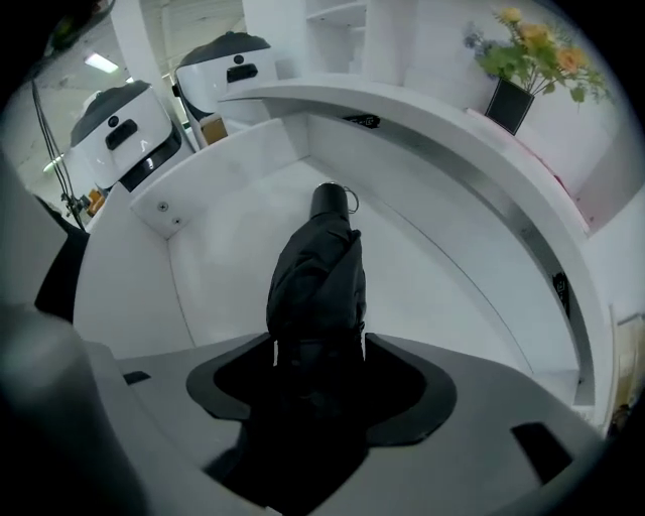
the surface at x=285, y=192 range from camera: 21.6 centimetres
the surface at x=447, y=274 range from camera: 15.2 centimetres
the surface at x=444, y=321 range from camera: 13.3 centimetres
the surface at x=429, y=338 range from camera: 12.9 centimetres
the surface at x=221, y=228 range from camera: 19.0 centimetres
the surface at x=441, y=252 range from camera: 16.1 centimetres
